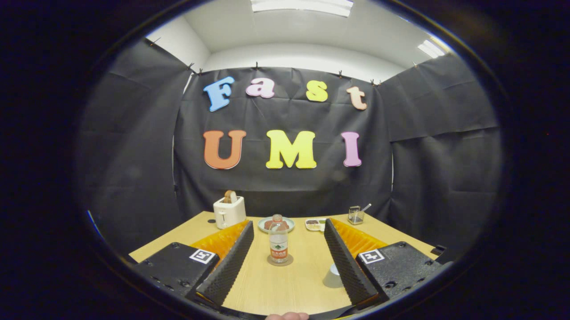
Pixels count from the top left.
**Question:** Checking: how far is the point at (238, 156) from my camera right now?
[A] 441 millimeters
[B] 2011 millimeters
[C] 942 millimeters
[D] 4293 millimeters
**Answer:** [C]

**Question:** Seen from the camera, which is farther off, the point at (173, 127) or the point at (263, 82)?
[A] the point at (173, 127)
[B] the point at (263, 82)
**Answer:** [B]

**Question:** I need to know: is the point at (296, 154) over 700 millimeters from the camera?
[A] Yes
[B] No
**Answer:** [A]

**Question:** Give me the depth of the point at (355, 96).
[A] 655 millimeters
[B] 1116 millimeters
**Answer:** [B]

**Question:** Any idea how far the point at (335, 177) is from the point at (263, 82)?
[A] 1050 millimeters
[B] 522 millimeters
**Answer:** [A]

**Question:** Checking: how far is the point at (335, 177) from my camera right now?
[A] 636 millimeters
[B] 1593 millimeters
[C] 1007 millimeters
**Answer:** [C]

